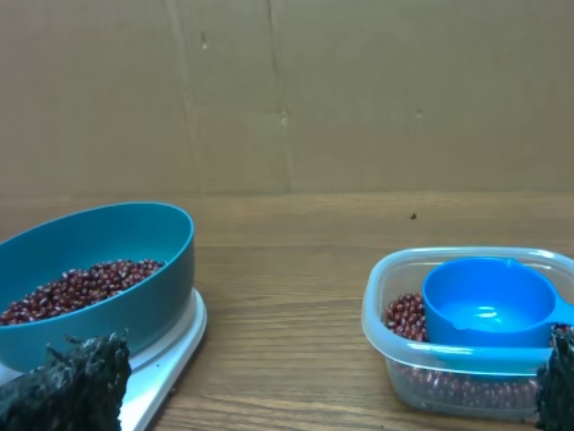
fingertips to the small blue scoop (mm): 255
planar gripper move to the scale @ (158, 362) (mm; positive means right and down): (-140, 173)
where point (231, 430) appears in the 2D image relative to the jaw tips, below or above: below
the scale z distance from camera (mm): 322
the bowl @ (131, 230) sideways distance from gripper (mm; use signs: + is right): -197
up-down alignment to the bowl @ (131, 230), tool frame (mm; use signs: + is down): 118
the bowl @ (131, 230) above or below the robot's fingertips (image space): above
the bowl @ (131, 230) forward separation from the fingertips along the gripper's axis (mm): 277
